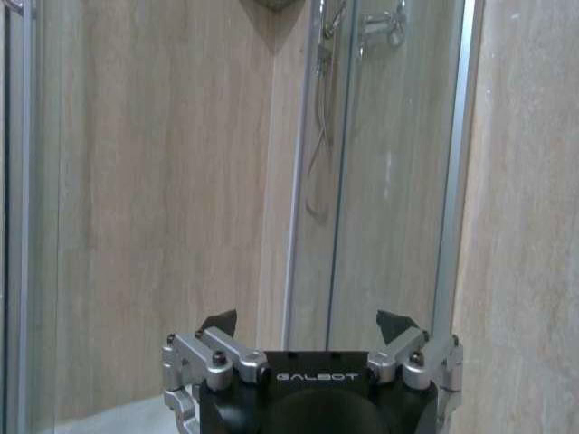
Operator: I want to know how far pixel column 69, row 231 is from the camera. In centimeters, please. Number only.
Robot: 96.2
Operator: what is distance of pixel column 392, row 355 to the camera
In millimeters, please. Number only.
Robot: 136
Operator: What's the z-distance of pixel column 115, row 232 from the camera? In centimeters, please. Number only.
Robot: 104.8
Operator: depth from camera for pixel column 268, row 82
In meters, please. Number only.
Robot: 1.368
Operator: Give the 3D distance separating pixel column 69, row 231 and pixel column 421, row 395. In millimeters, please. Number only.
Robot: 1150
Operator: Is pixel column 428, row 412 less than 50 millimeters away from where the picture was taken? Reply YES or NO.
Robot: NO
